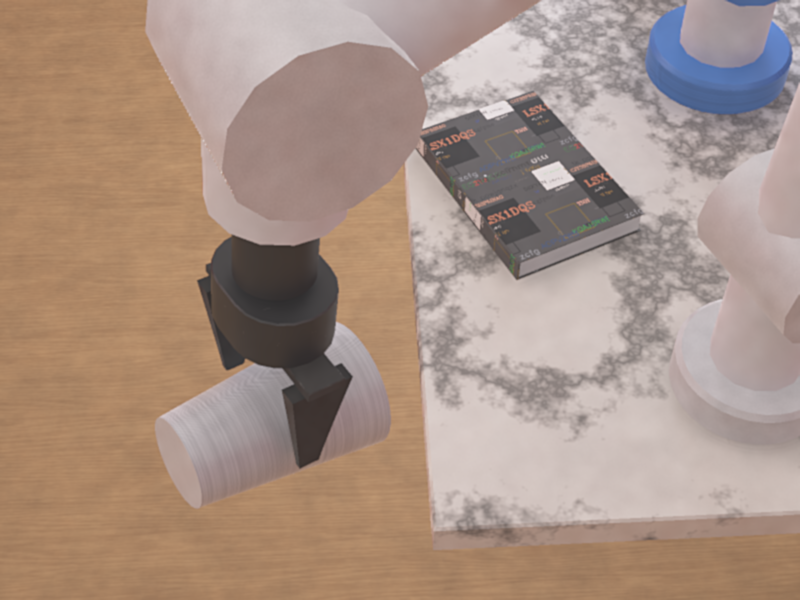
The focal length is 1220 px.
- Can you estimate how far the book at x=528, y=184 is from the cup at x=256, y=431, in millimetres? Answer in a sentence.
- The book at x=528, y=184 lies at a distance from the cup at x=256, y=431 of about 453 millimetres.
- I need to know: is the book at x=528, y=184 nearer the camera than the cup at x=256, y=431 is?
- No.
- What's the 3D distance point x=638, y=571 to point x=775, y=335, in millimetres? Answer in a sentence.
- The segment joining point x=638, y=571 and point x=775, y=335 has a length of 845 millimetres.
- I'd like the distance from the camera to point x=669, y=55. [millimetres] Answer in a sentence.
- The camera sees point x=669, y=55 at a depth of 1109 millimetres.
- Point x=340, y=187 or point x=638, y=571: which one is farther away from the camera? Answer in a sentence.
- Of point x=340, y=187 and point x=638, y=571, the one sitting further away is point x=638, y=571.
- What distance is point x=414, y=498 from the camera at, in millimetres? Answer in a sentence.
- The distance between the lens and point x=414, y=498 is 1664 millimetres.
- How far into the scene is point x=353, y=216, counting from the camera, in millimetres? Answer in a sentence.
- Point x=353, y=216 lies at roughly 2014 millimetres from the camera.
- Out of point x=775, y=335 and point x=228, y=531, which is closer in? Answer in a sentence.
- Looking at point x=775, y=335 and point x=228, y=531, the camera sits closer to point x=775, y=335.
